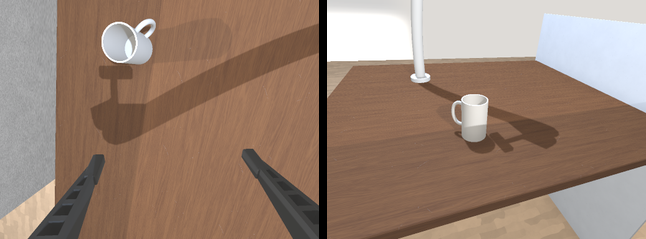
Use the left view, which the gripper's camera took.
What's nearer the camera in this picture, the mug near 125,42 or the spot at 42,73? The mug near 125,42
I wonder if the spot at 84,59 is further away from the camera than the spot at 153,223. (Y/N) N
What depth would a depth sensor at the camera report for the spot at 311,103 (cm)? Roughly 41.7 cm
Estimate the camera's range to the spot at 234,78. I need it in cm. Roughly 43.7 cm
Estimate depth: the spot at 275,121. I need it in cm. Roughly 44.2 cm
